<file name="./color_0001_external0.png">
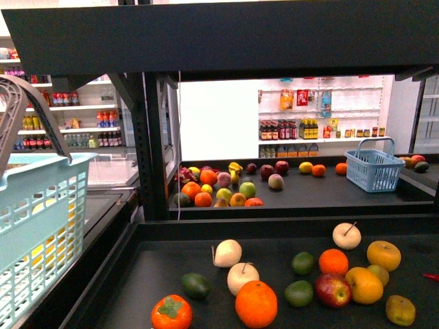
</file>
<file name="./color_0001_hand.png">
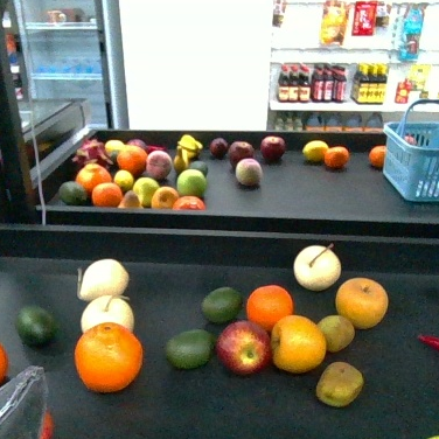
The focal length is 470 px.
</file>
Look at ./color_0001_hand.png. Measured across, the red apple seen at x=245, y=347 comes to three inches.
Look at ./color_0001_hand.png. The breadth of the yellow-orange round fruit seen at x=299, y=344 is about three inches.
